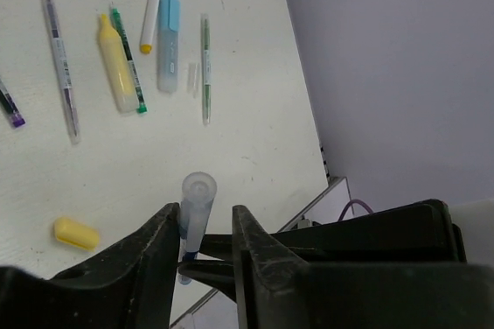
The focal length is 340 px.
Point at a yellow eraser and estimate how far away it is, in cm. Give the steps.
Location: (72, 233)
Opposite edges: (54, 225), (97, 243)
Apparent span = √((97 − 54)² + (243 − 225)²) = 47 px
True span ≈ 4.3 cm
Depth = focal length × true span / apparent span = 340 × 4.3 / 47 = 31.1 cm
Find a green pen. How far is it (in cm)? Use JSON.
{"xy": [116, 20], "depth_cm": 37.2}
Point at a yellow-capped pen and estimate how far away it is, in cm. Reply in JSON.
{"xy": [148, 33], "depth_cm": 39.8}
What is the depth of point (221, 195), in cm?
48.8
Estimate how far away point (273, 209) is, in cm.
57.6
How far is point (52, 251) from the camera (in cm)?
32.2
